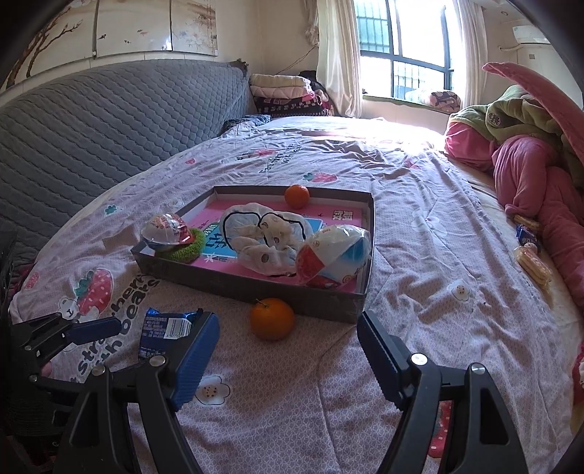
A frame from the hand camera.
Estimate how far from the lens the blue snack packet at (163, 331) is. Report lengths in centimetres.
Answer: I'd estimate 17.0 cm.
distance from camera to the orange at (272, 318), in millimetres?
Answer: Looks like 175 mm.
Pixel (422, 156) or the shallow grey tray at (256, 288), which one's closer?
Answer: The shallow grey tray at (256, 288) is closer.
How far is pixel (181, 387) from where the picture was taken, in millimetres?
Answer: Roughly 63 mm.
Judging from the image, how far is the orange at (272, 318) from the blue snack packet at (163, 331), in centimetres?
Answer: Just about 10.1 cm.
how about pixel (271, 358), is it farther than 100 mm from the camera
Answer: Yes.
